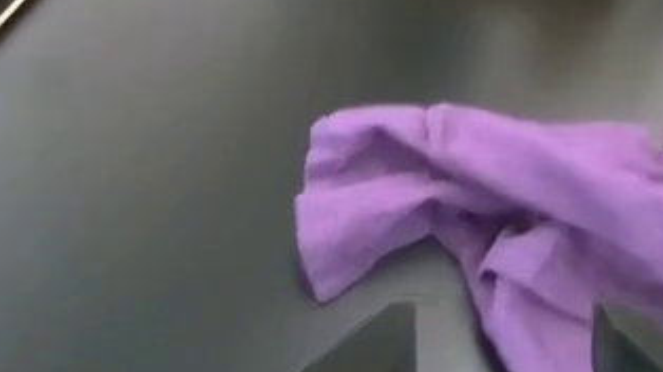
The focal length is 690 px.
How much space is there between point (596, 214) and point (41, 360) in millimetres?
243

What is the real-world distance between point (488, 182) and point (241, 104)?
0.457ft

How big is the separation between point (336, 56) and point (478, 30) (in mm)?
83

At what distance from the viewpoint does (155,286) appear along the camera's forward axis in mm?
322

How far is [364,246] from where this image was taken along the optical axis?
317 mm

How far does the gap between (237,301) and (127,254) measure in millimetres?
55

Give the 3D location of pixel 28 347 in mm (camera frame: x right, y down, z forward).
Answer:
(-126, 69, 312)

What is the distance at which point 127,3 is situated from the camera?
0.393 metres

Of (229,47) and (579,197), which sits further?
(229,47)

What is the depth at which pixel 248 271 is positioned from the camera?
1.065 ft

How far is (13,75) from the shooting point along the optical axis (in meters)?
0.372

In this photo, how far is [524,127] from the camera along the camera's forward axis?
297 millimetres

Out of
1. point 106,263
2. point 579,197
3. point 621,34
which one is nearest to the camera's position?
point 579,197

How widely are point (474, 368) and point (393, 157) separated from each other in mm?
104

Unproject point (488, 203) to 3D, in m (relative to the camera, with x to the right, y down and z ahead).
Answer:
(0.073, 0.008, 0.310)

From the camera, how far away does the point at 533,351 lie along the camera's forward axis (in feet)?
0.948

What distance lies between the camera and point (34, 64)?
375mm

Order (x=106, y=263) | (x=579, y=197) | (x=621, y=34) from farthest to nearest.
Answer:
(x=621, y=34) > (x=106, y=263) > (x=579, y=197)

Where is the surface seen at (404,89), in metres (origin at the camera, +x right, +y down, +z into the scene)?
(0.040, -0.052, 0.369)

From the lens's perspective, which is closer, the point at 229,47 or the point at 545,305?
the point at 545,305

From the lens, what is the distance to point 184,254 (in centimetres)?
32.9

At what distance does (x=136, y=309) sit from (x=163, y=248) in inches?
1.19
